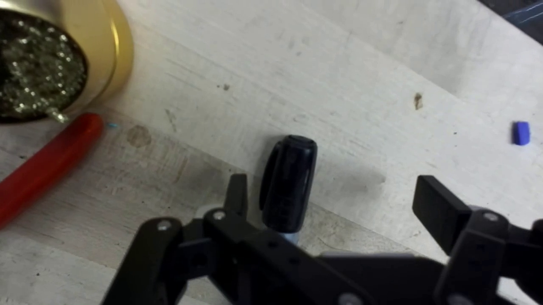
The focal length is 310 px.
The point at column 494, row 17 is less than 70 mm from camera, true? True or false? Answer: False.
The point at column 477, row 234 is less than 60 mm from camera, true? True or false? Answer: False.
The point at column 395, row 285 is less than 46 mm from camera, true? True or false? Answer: False.
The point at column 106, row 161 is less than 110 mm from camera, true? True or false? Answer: False.
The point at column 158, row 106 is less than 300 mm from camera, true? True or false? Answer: True.
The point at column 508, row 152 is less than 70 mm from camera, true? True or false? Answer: False.
